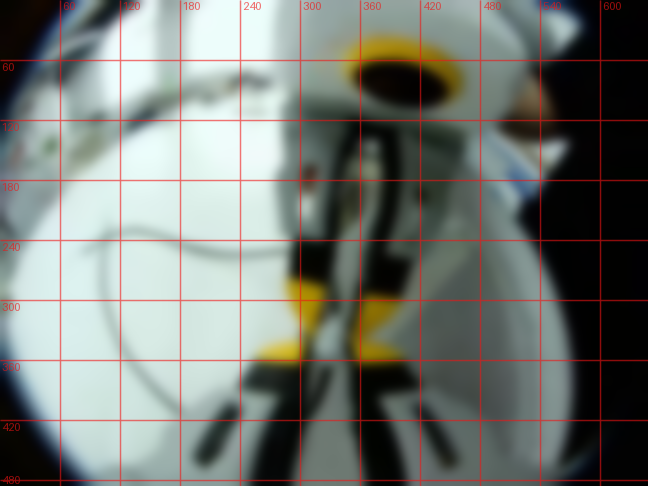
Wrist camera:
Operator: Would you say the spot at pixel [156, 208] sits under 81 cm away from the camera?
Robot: Yes
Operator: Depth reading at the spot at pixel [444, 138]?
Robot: 7 cm
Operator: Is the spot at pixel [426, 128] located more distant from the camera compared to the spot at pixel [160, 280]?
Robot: No
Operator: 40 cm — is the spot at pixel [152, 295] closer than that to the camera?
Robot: Yes
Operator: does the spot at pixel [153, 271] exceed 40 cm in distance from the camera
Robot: No
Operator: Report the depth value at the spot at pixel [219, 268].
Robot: 29 cm
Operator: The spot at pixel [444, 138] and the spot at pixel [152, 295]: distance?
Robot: 37 cm
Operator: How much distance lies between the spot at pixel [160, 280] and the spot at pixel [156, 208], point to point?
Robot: 20 cm
